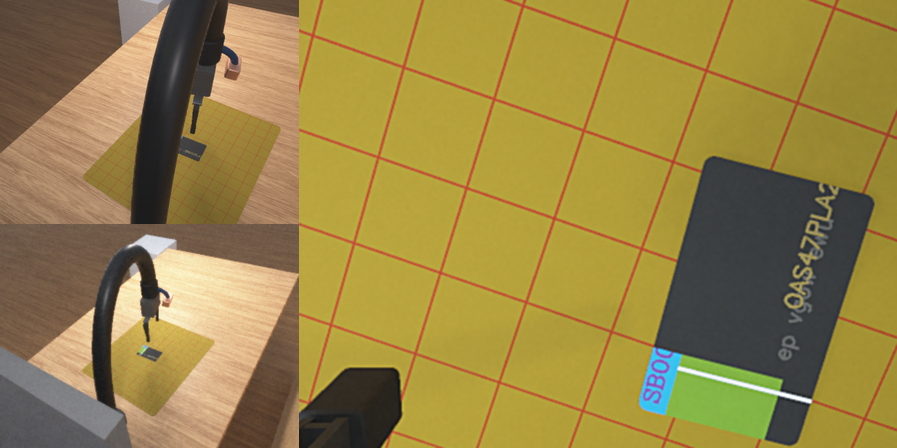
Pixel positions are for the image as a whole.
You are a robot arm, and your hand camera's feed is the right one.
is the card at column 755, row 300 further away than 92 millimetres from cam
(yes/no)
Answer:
Yes
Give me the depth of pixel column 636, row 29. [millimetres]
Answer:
Looks like 204 millimetres.
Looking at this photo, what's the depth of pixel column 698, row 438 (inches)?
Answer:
The depth is 9.0 inches.
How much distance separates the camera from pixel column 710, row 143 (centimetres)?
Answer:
20.9 centimetres or so.
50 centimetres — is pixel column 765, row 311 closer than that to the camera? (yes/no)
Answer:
Yes
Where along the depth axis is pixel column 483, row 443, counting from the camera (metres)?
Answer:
Roughly 0.232 metres from the viewpoint.
